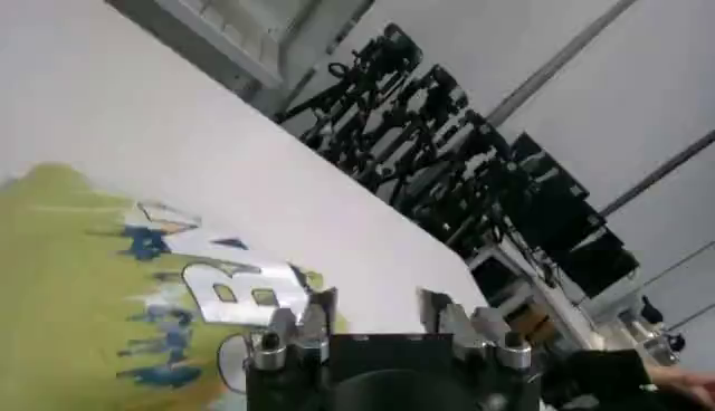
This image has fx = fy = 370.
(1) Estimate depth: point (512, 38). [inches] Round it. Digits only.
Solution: 66
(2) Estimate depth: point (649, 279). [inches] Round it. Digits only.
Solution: 109
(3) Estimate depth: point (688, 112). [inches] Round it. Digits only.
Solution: 82
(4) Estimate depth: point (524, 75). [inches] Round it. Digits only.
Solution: 71
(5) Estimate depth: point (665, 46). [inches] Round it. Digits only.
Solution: 73
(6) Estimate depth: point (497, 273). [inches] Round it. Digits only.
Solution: 77
